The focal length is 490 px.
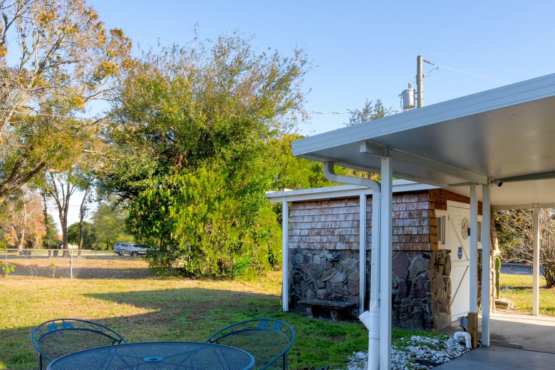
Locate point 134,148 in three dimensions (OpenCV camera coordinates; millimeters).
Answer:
(-4871, -1201, 16328)

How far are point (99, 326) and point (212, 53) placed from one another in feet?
49.2

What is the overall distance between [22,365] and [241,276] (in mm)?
9538

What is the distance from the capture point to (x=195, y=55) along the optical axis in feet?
56.6

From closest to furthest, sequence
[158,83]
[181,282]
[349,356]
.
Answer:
[349,356] → [181,282] → [158,83]

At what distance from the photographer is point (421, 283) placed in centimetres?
729

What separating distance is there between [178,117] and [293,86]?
194 inches

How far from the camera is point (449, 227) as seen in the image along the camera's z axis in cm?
789

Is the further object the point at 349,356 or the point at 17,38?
the point at 17,38

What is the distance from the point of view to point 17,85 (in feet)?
54.1

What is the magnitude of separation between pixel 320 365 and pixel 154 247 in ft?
33.7

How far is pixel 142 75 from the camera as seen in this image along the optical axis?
56.2 feet

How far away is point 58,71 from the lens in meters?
17.4

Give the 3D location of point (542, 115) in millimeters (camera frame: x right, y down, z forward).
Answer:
(1695, -428, 3622)

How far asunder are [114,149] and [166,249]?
5000 mm

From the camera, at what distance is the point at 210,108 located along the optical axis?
16.0 meters

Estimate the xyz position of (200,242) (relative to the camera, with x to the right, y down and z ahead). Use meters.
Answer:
(-2.20, 1.60, 13.53)

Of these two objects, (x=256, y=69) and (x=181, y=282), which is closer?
(x=181, y=282)

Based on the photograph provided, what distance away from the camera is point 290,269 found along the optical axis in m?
8.71

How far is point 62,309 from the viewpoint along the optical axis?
8.42 meters

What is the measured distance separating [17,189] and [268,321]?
1912 centimetres

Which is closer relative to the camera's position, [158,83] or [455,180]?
[455,180]

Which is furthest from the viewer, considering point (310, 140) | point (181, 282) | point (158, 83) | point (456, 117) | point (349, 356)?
point (158, 83)
